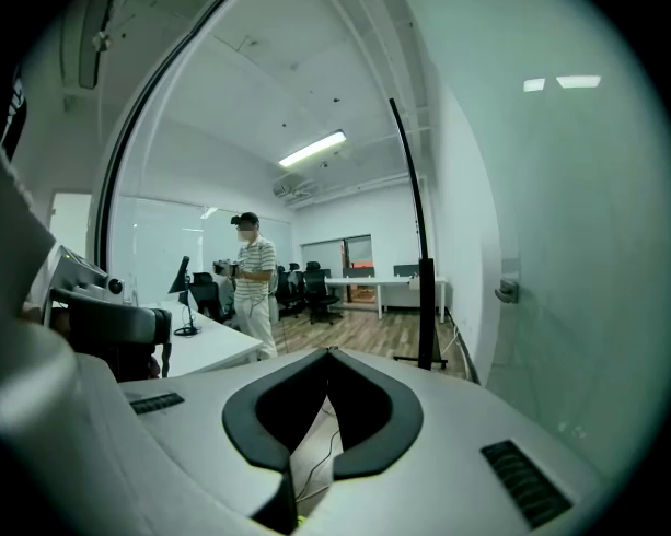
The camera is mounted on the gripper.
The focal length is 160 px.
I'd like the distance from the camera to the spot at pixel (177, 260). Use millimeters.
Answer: I'd say 2062 mm.
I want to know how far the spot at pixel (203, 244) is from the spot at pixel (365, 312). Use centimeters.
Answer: approx 347.5 cm
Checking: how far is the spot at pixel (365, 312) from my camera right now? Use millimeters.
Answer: Around 3525 mm.
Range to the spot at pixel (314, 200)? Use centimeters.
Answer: That's 395.1 cm.
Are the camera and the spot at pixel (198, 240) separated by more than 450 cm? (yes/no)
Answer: No.
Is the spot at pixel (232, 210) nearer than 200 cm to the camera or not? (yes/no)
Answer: No.
